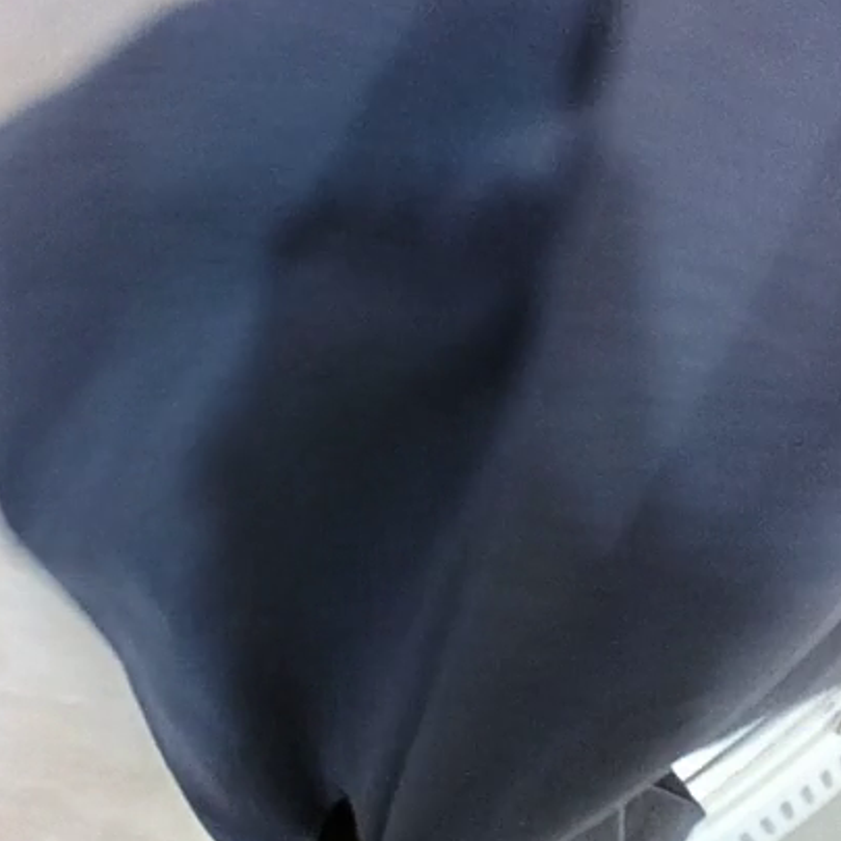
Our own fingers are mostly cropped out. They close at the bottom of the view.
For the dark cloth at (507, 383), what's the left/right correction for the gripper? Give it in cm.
2.5 centimeters right or so.
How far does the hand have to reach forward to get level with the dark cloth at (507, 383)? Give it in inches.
3.3 inches ahead.
